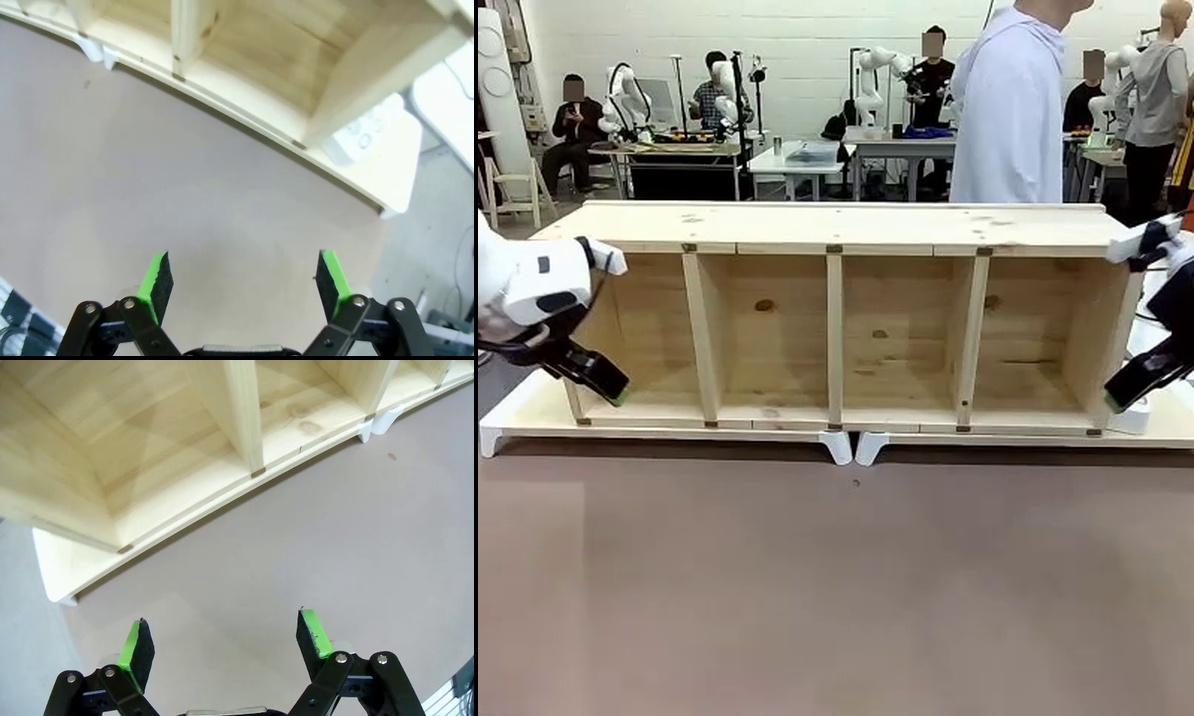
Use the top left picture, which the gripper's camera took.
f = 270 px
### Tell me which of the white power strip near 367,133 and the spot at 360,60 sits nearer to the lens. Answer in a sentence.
Comparing the white power strip near 367,133 and the spot at 360,60, the smaller distance from the camera belongs to the spot at 360,60.

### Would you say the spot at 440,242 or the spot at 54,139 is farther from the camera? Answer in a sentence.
Between the spot at 440,242 and the spot at 54,139, the object deeper in the scene is the spot at 440,242.

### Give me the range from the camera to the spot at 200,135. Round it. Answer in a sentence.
The range from the camera to the spot at 200,135 is 16 inches.

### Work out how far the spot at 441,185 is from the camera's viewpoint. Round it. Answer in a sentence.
Relative to the camera, the spot at 441,185 sits at a depth of 65 inches.

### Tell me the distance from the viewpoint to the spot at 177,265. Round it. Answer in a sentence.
In this image, the depth of the spot at 177,265 is roughly 14 inches.

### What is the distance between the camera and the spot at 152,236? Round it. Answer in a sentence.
From the viewpoint of this photo, the spot at 152,236 is 14 inches away.

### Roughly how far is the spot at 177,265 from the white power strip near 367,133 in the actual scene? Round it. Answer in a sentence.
The 3D distance between the spot at 177,265 and the white power strip near 367,133 comes to 13 inches.

